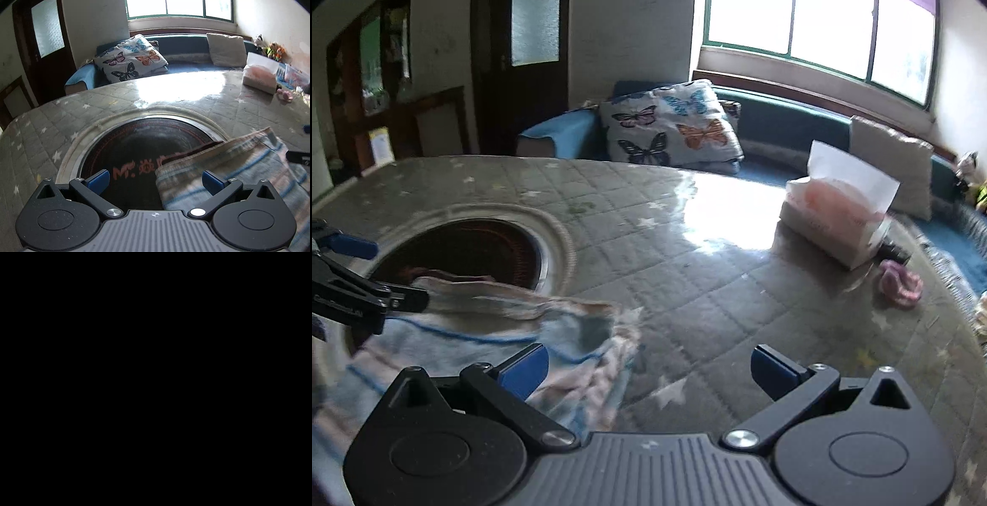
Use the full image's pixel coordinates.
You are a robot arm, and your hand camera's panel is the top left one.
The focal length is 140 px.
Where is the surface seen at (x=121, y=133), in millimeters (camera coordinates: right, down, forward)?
(-63, -4, 258)

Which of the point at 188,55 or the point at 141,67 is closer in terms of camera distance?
the point at 141,67

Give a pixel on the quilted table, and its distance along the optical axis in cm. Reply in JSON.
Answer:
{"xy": [58, 123], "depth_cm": 30.0}

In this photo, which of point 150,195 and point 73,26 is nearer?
point 150,195

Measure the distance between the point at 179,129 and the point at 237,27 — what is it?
302.4 centimetres

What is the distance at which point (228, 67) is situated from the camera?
4.870 feet

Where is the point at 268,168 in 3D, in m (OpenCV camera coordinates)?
(0.146, 0.042, 0.142)

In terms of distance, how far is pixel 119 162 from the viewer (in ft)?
0.701

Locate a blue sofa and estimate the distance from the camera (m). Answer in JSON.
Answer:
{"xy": [186, 65], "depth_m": 1.474}

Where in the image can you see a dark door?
[44, 48]

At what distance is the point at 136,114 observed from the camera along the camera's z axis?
0.972 feet

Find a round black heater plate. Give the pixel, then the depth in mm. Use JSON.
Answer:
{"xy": [135, 147], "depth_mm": 233}

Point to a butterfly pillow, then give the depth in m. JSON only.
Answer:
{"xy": [129, 57], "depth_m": 1.199}

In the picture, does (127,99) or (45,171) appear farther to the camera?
(127,99)

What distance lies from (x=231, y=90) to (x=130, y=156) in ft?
1.058

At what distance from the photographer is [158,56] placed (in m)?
1.275

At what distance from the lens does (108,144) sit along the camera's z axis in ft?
0.793

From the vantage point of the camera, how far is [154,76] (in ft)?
1.429

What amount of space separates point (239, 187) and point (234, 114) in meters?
0.232

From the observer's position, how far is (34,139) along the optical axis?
269 mm

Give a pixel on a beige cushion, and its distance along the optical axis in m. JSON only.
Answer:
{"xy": [226, 49], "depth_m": 1.407}

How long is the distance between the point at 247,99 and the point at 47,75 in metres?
2.392

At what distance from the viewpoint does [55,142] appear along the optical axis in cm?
25.2
